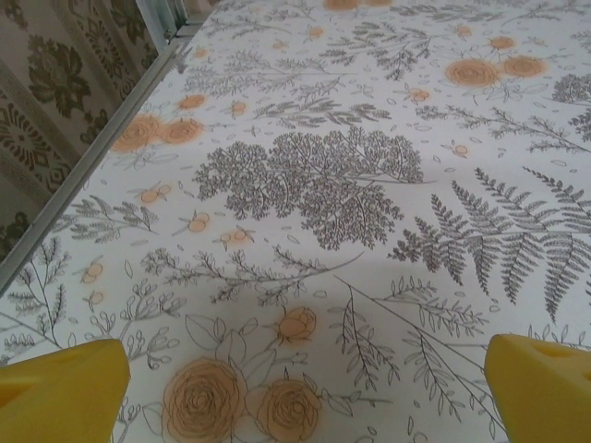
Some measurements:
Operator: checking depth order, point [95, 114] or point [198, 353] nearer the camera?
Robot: point [198, 353]
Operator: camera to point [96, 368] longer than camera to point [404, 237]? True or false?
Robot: false
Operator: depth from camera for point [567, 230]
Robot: 19.9 centimeters
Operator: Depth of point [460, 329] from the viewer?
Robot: 17.4 centimeters
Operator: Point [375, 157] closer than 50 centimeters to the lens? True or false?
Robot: true
